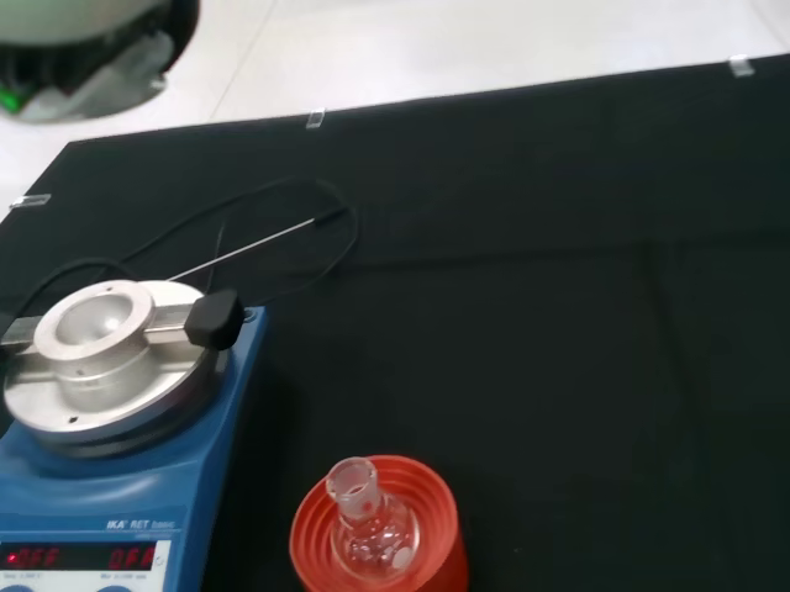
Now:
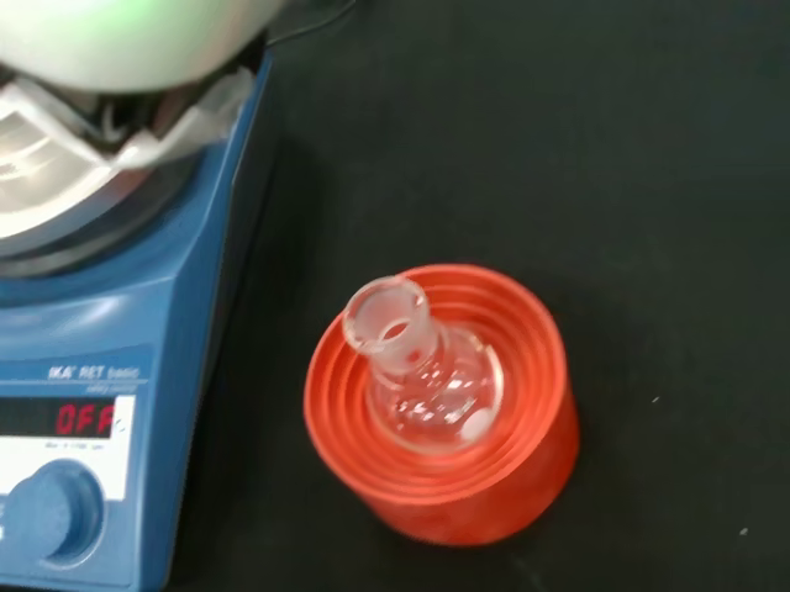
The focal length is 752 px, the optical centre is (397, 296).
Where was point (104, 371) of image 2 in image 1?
[149, 524]
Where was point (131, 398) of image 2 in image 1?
[168, 542]
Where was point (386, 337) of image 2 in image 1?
[351, 492]
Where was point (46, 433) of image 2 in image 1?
[101, 568]
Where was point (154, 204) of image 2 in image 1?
[189, 410]
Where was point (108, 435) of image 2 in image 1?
[149, 568]
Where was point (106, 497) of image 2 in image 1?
out of view
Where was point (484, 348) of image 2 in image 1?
[408, 511]
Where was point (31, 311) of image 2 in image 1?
[94, 482]
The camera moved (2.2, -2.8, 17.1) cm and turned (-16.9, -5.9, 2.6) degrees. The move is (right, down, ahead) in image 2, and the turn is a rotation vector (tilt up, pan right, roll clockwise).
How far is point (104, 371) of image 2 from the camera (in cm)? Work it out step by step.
Same point in image 1: (149, 524)
Lens distortion: small
With the camera's turn undone = (149, 524) rotated by (16.9, 5.9, -2.6) degrees = (247, 301)
Parallax in x = 247 - 104 = 143 px
Pixels from centre = 247 - 397 = -150 px
Depth = (focal length × move right - pixels from centre × move ahead) / parallax = (752 × 2.2 - (-150) × 17.1) / 143 = (1654.4 - (-2565)) / 143 = 4219.4 / 143 = 29.5 cm
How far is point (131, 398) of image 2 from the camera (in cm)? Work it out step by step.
Same point in image 1: (168, 542)
Lens distortion: small
With the camera's turn undone = (168, 542) rotated by (16.9, 5.9, -2.6) degrees = (266, 316)
Parallax in x = 266 - 131 = 135 px
Pixels from centre = 266 - 397 = -131 px
Depth = (focal length × move right - pixels from centre × move ahead) / parallax = (752 × 2.2 - (-131) × 17.1) / 135 = (1654.4 - (-2240.1)) / 135 = 3894.5 / 135 = 28.8 cm
